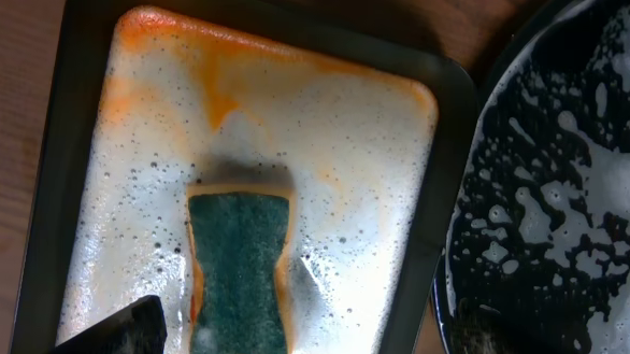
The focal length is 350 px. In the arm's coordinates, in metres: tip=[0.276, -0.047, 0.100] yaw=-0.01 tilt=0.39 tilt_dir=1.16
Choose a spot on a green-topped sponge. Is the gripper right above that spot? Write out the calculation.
Green-topped sponge: pixel (238, 213)
Going straight down, the gripper lands at: (281, 245)
Error right in the image ≈ -0.021 m
Error up in the image ≈ 0.016 m
Image right, in the arm's axes = (cos(yaw), sin(yaw)) = (cos(-0.01), sin(-0.01)) = (1.000, -0.010)
Image up, in the arm's axes = (-sin(yaw), cos(yaw)) = (0.010, 1.000)
Move = error right · image right + error up · image up = -0.021 · (1.000, -0.010) + 0.016 · (0.010, 1.000) = (-0.021, 0.016) m
New position = tip + move = (0.276, -0.047) + (-0.021, 0.016) = (0.255, -0.031) m
Distance to move = √((-0.021)² + 0.016²) = 0.026 m
Lined up (within 0.02 m)? 0.026 ≥ 0.02, so no
